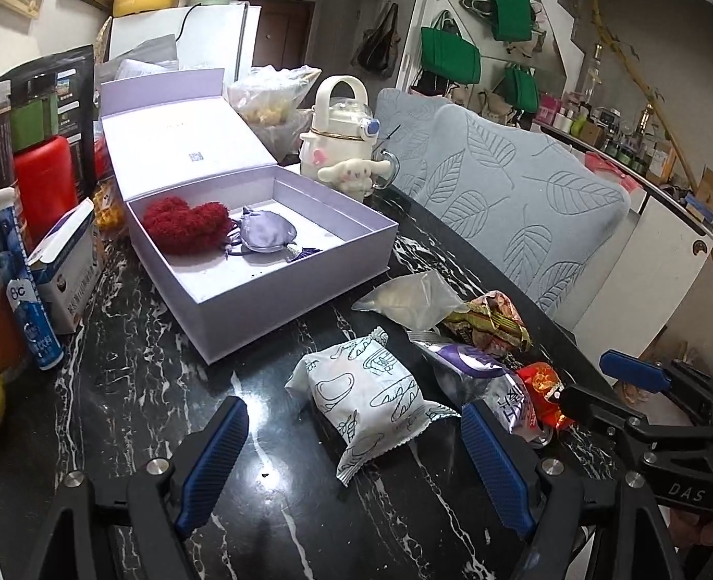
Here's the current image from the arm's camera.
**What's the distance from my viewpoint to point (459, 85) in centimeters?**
178.4 centimetres.

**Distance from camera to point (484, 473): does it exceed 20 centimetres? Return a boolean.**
False

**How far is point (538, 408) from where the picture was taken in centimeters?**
20.9 centimetres.

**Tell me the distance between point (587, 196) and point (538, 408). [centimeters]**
40.5 centimetres.

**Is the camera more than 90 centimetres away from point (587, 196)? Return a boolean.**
False

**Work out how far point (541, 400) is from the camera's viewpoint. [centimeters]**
20.5 centimetres.

